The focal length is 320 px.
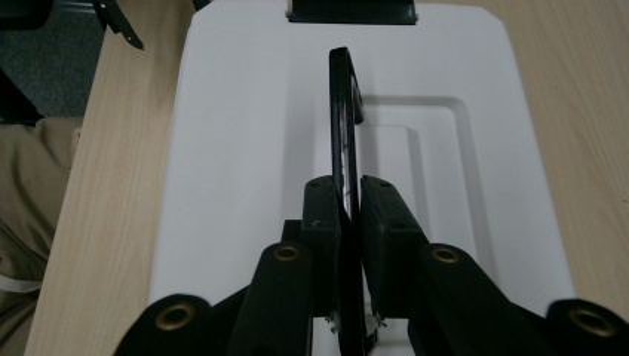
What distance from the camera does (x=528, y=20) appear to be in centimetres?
36.5

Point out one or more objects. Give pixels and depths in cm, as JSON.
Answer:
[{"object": "white box lid", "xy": [238, 149], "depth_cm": 15.1}]

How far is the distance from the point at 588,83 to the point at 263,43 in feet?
1.19

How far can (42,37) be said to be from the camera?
3.694 feet

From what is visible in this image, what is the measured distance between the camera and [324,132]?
159 mm

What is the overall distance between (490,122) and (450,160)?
0.095ft

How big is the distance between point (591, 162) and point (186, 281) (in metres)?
0.38

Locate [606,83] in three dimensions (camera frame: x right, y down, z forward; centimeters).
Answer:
(31.3, -10.1, 34.3)

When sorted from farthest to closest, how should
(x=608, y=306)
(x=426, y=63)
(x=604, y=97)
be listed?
(x=604, y=97) → (x=608, y=306) → (x=426, y=63)

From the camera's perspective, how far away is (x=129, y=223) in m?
0.28

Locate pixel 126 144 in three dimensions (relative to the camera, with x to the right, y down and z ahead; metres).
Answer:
(-0.175, -0.031, 0.300)

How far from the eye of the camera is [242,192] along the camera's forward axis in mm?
145

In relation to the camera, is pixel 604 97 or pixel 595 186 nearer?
pixel 595 186

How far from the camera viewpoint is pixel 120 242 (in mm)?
273

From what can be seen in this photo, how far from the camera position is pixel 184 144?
0.489 ft

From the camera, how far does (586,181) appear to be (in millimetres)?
309

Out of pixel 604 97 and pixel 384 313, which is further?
pixel 604 97

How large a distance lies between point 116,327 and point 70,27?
1.32 metres
